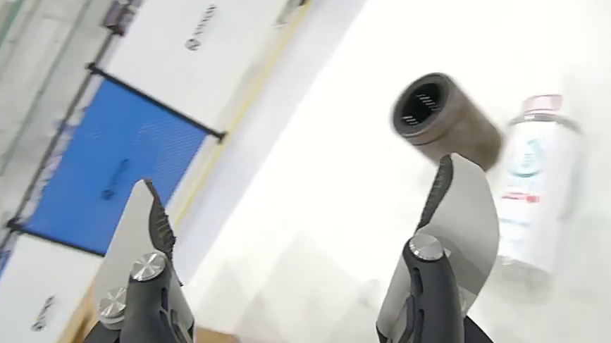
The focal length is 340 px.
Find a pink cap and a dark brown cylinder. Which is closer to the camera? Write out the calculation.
Pink cap: at (543, 103), depth ~ 19.7 cm
Dark brown cylinder: at (445, 124), depth ~ 21.8 cm
Depths: 19.7 < 21.8
Answer: pink cap
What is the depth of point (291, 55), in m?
2.746
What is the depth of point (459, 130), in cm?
22.4
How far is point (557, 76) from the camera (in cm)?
23.3
